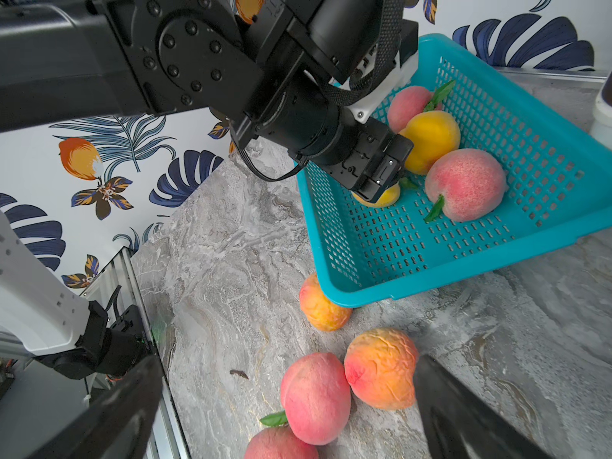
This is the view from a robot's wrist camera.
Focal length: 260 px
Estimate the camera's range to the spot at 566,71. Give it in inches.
16.2 inches or so.
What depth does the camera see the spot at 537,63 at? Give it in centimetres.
That's 43.1 centimetres.
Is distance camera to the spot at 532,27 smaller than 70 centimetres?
yes
